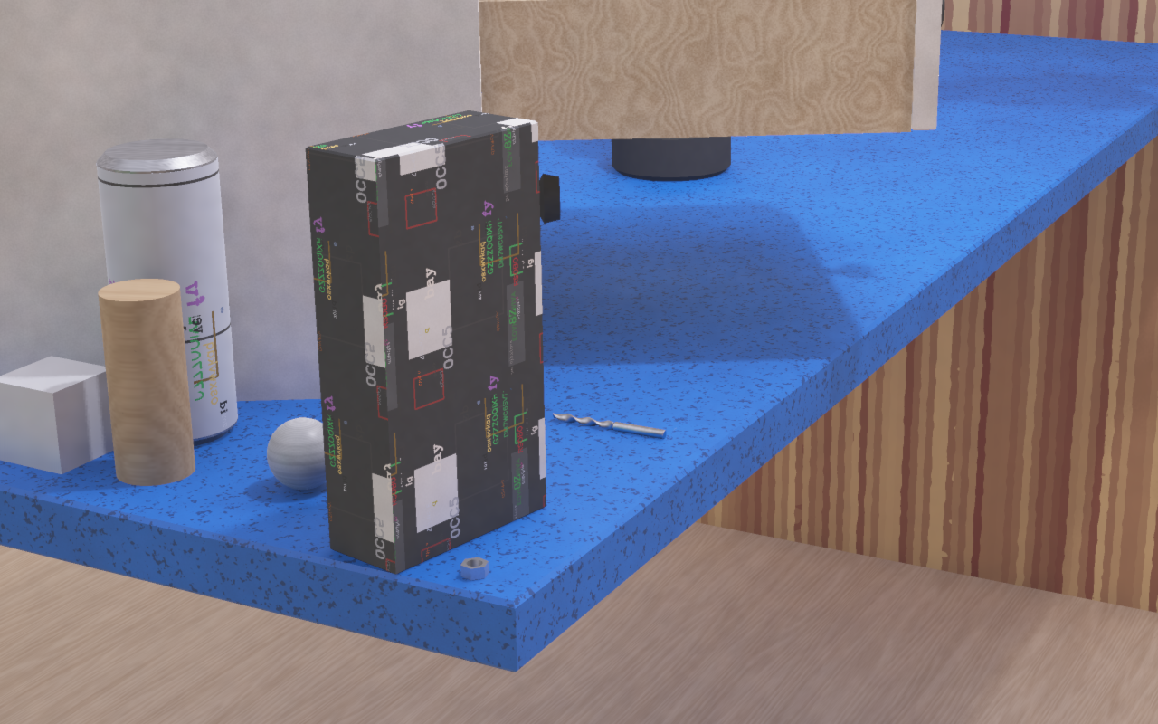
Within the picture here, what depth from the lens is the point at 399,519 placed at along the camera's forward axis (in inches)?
29.05

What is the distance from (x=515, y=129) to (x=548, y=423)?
0.197 metres

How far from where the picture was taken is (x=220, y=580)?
2.588 feet

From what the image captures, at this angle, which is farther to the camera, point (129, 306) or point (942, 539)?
point (942, 539)

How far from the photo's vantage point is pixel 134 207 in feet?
2.748

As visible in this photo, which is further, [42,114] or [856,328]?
[856,328]

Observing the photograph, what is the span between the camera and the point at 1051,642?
199.5 cm

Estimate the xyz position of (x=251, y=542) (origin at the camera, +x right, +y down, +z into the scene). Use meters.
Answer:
(-0.133, 0.073, 0.776)

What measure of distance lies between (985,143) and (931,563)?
81.2 cm

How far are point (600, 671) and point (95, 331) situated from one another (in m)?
1.108

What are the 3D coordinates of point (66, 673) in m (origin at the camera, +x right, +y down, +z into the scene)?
(-0.524, 0.319, 1.962)

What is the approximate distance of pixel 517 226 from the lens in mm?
756

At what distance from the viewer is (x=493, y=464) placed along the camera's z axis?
0.773m

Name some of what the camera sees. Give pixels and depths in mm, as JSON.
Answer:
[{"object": "cube", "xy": [54, 414], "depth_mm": 840}, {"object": "nut", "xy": [474, 568], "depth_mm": 736}]

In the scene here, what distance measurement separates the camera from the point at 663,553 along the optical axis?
7.286 feet

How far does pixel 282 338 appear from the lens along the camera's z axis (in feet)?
3.042

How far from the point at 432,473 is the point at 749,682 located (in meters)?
1.228

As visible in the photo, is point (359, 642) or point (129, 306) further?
point (359, 642)
